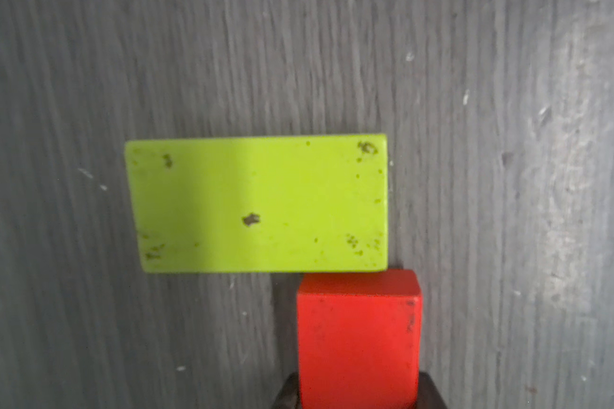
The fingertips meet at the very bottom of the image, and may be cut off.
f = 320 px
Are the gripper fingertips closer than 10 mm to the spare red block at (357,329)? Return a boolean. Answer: false
